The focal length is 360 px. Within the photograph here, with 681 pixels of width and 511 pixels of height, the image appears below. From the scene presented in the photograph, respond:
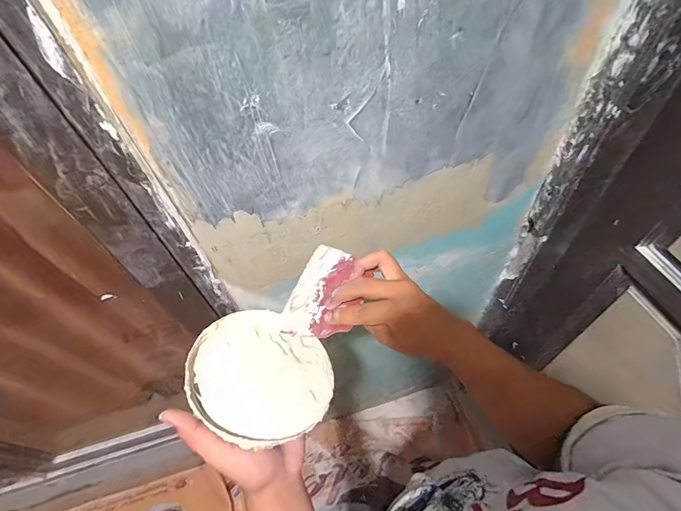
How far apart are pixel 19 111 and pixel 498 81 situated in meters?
0.510

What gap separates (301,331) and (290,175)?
7.86 inches

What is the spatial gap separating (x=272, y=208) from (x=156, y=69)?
0.212 metres

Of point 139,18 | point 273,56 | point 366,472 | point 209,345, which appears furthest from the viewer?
point 366,472

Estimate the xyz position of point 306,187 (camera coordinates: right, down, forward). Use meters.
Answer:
(-0.047, -0.092, 0.487)

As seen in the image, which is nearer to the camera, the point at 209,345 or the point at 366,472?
the point at 209,345

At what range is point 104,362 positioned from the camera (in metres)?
1.156

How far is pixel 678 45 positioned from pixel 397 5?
0.326 m

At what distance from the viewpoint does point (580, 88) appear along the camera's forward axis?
18.84 inches

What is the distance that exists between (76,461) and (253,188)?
1.149 m

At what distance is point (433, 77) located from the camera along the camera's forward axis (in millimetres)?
411

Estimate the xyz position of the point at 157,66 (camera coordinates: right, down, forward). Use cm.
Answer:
(-16.9, -17.4, 32.8)

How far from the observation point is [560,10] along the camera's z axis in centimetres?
38.6

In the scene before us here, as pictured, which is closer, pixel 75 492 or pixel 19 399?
pixel 19 399

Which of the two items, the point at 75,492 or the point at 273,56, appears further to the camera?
the point at 75,492

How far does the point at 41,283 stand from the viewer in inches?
31.35

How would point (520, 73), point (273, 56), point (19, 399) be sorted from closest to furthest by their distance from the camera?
1. point (273, 56)
2. point (520, 73)
3. point (19, 399)

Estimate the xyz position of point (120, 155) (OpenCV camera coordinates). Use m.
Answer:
(-0.237, -0.108, 0.384)

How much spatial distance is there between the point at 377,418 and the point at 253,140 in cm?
129.4

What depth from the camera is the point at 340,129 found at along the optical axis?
431 mm

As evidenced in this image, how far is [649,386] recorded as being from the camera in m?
0.648

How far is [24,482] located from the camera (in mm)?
1036

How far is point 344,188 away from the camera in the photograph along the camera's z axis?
50.6cm
